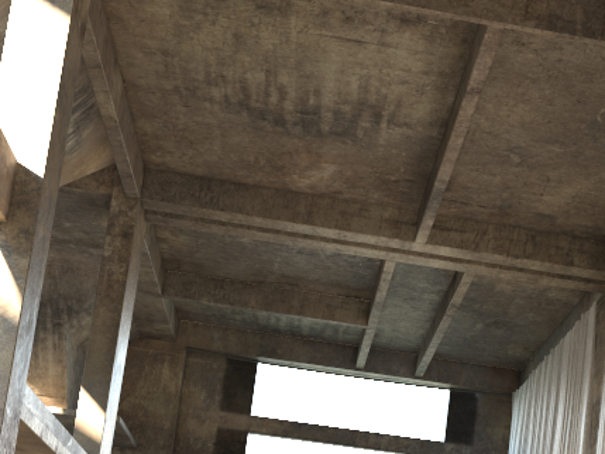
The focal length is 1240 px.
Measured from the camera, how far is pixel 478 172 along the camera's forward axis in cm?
1939

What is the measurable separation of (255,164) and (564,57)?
6.22m

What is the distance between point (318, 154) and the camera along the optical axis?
64.7 ft

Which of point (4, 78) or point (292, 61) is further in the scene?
point (292, 61)

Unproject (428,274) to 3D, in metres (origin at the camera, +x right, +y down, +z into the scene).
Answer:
(2.41, 0.88, 24.16)

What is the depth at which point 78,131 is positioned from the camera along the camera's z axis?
63.6ft

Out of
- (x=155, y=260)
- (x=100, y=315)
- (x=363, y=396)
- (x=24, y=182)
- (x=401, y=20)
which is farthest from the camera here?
(x=363, y=396)

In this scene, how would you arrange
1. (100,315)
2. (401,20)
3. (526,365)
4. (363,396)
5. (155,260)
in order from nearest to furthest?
1. (401,20)
2. (100,315)
3. (155,260)
4. (526,365)
5. (363,396)

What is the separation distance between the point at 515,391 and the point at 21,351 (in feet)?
60.7

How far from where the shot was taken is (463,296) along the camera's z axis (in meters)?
23.4

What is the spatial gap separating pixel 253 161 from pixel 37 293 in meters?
7.33

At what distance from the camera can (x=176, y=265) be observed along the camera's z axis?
1024 inches

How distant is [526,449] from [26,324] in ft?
51.0

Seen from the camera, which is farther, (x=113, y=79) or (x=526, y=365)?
(x=526, y=365)

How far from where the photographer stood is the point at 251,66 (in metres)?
17.4

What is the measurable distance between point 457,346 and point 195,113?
38.0 feet

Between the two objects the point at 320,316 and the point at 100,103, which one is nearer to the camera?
the point at 100,103

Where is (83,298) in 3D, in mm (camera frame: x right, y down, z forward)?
(-4325, 1456, 25549)

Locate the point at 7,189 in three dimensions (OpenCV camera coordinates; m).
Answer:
(-2.91, -0.32, 13.13)

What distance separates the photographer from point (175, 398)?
2930 cm

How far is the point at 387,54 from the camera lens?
16482 mm

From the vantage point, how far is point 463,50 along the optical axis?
16.1 meters

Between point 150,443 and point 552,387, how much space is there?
384 inches
